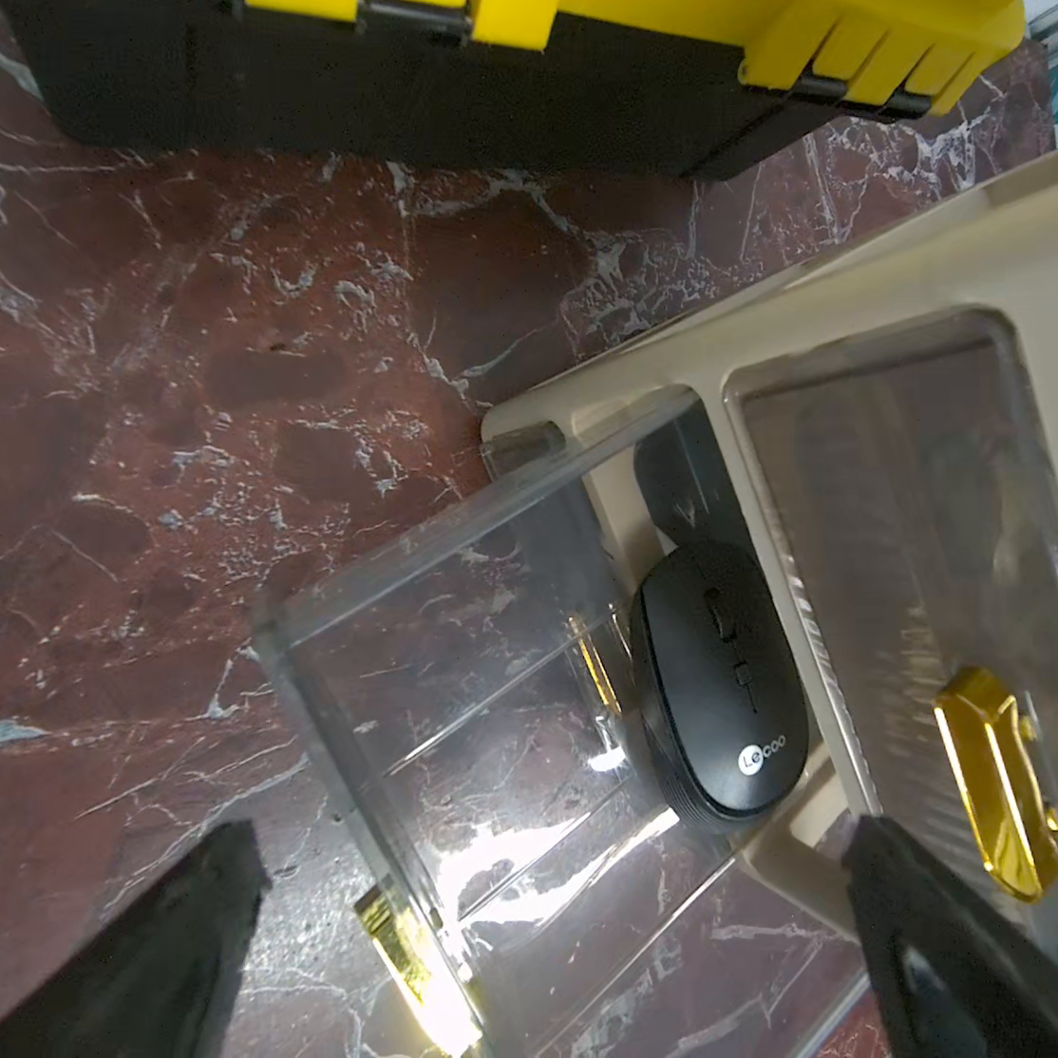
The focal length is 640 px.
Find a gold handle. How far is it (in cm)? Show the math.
Position in the image: (982, 719)
Opposite edges: (967, 667), (1038, 900)
Apparent span = √((1038 − 967)² + (900 − 667)²) = 244 px
Real span ≈ 4.9 cm
Depth = focal length × real span ÷ apparent span = 640 × 4.9 ÷ 244 = 12.9 cm
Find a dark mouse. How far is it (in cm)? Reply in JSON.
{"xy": [722, 708], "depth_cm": 22.2}
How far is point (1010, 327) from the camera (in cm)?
10.7
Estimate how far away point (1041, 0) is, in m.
0.59
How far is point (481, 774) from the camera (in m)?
0.29
